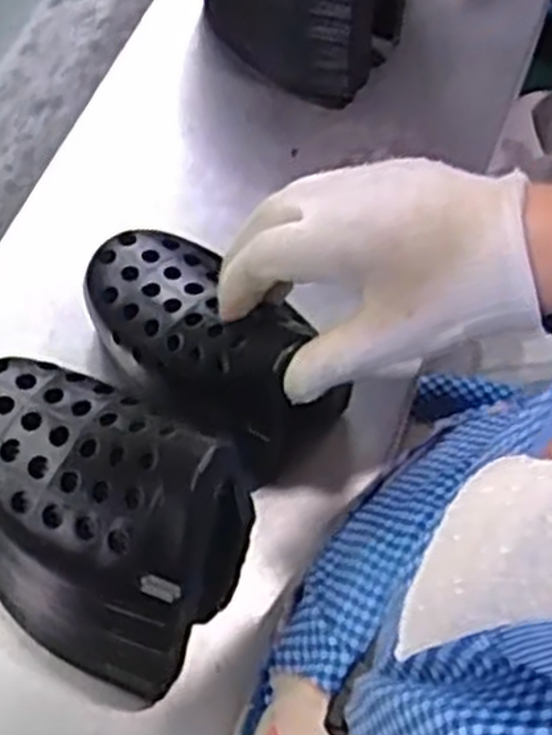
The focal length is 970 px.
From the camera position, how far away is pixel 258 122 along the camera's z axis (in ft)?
1.895

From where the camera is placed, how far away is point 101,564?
0.366m

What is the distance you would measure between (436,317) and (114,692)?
0.213 m

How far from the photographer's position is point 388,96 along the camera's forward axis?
61.9 centimetres

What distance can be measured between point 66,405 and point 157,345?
64 millimetres

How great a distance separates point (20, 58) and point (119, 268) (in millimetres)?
252

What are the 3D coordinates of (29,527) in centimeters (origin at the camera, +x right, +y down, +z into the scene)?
(-9.5, 6.2, 36.6)

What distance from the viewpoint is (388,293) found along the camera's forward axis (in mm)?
379

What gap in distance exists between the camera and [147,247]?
17.97 inches

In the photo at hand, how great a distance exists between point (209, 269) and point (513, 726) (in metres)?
0.274

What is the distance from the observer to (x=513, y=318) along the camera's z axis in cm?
38.3

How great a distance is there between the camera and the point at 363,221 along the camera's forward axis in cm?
37.7

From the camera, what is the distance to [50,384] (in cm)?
39.2

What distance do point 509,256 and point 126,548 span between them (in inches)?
7.11

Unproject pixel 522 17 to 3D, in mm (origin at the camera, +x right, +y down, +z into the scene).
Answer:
(168, -242, 693)

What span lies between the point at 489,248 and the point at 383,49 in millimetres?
302

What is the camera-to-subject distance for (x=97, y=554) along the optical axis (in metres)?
0.364

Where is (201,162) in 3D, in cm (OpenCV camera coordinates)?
(-4.6, -12.3, 57.9)
